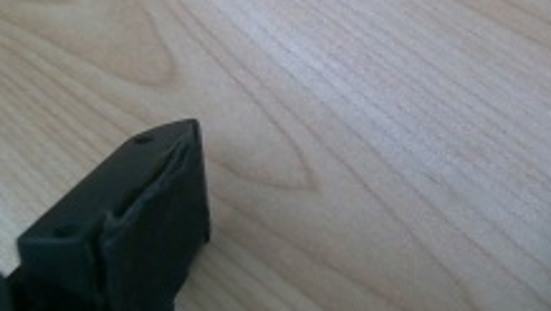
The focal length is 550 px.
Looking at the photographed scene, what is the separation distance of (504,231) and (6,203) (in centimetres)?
9.8

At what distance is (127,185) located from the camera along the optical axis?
72 mm

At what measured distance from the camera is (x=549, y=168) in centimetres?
10.5

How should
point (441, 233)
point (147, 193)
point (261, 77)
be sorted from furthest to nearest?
point (261, 77) → point (441, 233) → point (147, 193)

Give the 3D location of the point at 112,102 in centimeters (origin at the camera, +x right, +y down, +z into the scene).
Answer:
(-3.5, -1.2, 12.6)

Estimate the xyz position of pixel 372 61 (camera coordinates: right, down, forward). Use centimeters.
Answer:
(2.2, -2.1, 12.1)

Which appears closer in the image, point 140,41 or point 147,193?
point 147,193

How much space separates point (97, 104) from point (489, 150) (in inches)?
3.32

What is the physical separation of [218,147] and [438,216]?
0.047 meters

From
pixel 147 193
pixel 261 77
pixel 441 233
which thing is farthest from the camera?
pixel 261 77

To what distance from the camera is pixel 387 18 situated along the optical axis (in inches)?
4.91

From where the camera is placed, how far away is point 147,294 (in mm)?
73

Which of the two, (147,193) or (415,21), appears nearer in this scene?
(147,193)

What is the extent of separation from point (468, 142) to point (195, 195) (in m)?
0.057

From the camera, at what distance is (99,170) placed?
0.253 ft

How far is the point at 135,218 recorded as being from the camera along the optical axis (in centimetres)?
6.9

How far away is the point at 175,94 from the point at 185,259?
5.0cm

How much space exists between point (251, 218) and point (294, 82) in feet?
0.103

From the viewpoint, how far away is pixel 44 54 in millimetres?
135

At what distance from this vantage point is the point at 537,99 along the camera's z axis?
0.364ft

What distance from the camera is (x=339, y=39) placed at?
0.408 feet

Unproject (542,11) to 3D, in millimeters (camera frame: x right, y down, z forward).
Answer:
(63, -34, 119)

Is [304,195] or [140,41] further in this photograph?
[140,41]
